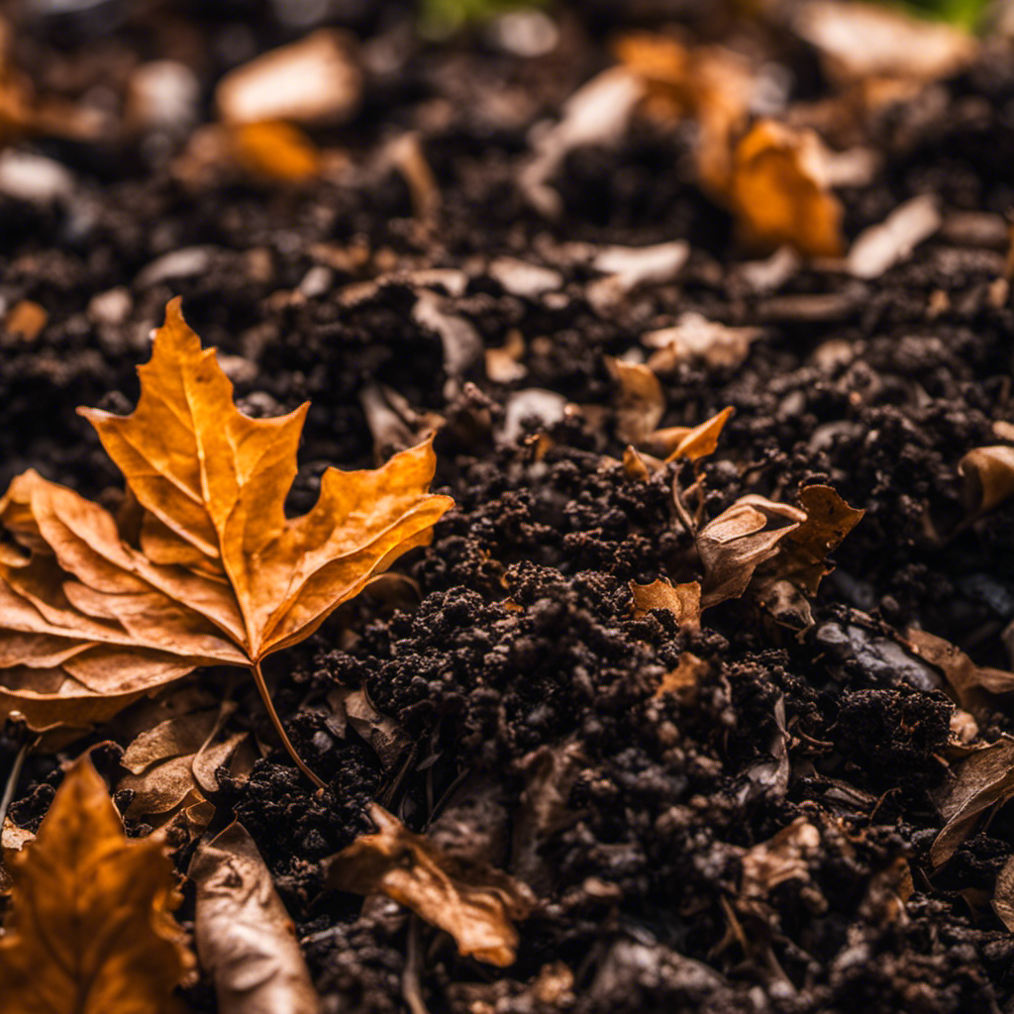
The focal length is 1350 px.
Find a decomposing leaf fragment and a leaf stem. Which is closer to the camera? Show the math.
Decomposing leaf fragment: at (435, 888), depth ≈ 22.1 cm
Leaf stem: at (280, 726), depth ≈ 24.7 cm
Depths: 22.1 < 24.7
Closer: decomposing leaf fragment
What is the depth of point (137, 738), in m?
0.258
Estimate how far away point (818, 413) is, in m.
0.294
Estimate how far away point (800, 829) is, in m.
0.228
